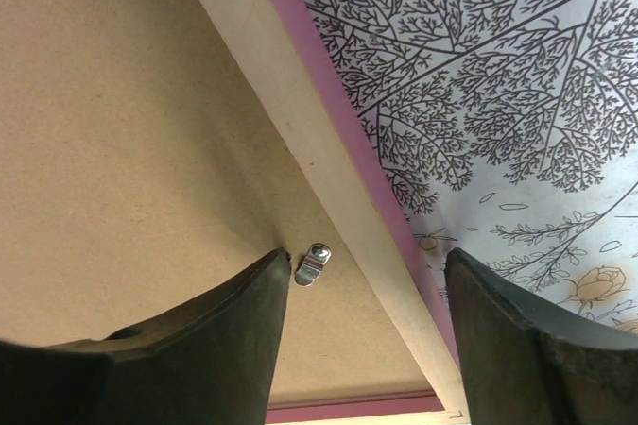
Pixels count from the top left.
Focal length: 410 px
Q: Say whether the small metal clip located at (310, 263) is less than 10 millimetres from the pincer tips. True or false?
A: False.
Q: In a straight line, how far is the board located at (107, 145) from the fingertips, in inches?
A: About 3.6 inches straight-line.
